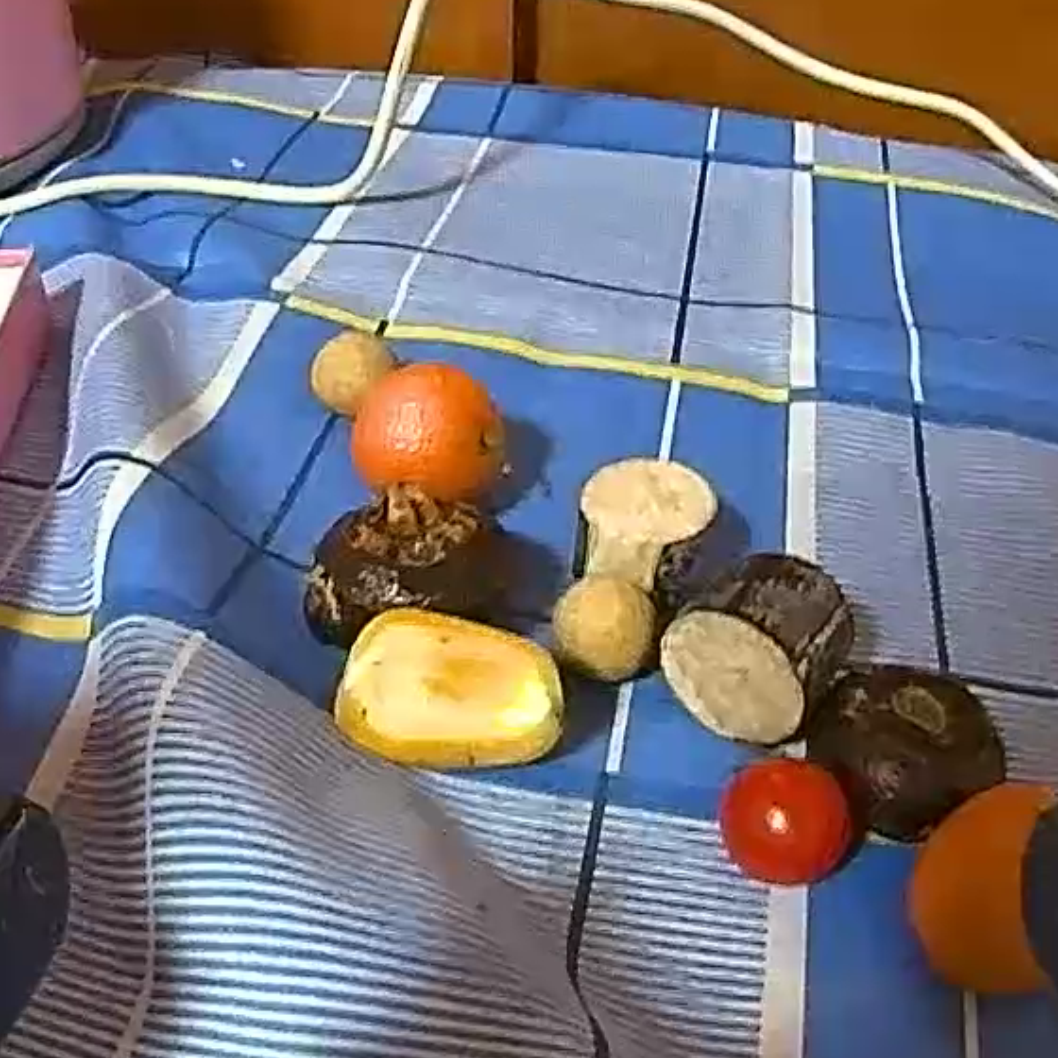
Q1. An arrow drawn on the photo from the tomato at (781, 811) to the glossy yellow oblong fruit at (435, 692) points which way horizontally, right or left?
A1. left

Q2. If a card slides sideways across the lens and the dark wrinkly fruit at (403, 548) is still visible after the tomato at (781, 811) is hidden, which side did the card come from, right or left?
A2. right

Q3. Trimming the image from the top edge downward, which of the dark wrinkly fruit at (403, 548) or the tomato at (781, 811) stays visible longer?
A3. the tomato

